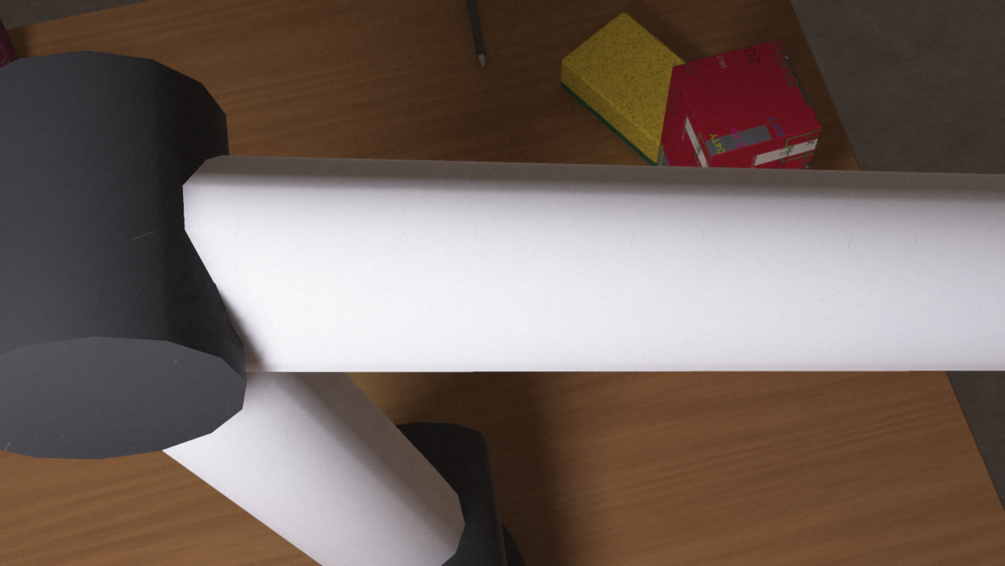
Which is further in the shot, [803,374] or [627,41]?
[627,41]

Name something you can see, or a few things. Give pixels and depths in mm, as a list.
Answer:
- sponge [624,82]: 1185 mm

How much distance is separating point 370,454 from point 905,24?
4.793ft

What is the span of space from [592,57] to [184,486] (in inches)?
17.41

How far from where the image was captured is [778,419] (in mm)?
1096

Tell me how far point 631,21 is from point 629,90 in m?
0.07

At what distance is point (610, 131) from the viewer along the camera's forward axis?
120.5 centimetres

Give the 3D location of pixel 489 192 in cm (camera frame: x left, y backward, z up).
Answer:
(0.5, -57.2, 3.3)

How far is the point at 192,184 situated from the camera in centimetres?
55.2

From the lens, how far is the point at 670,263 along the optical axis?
0.58 m

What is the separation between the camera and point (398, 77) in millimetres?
1229

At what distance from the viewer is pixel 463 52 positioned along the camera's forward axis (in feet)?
4.07

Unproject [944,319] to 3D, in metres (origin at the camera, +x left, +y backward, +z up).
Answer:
(-0.170, -0.601, -0.014)

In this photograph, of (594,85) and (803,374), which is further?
(594,85)

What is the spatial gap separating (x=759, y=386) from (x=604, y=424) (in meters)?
0.12

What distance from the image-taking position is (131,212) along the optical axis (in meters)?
0.53

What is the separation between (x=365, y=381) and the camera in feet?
3.64

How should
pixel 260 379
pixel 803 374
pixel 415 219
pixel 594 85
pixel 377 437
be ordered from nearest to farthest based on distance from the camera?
pixel 415 219 < pixel 260 379 < pixel 377 437 < pixel 803 374 < pixel 594 85
